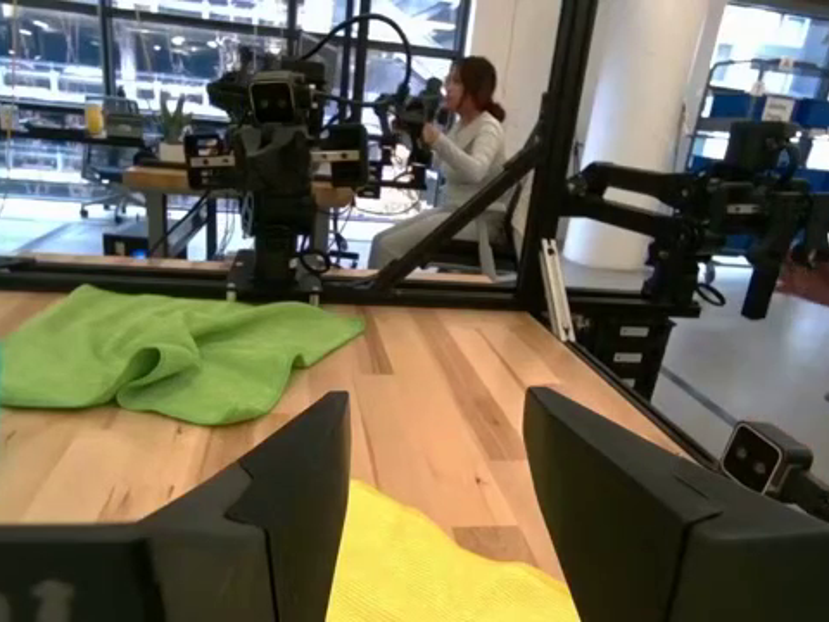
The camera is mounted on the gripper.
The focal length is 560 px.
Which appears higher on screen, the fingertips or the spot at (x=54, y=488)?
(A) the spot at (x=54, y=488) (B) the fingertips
B

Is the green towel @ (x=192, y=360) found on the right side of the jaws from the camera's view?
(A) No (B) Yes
A

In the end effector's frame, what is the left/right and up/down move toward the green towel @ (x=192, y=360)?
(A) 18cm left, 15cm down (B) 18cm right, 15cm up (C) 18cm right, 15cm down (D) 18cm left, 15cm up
A

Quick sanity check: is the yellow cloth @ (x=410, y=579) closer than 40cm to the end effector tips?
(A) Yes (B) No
A

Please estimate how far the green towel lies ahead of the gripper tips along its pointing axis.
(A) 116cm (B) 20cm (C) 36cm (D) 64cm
C

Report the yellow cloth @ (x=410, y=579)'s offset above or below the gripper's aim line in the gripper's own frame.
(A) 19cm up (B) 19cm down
B

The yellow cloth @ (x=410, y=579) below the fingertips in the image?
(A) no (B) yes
B

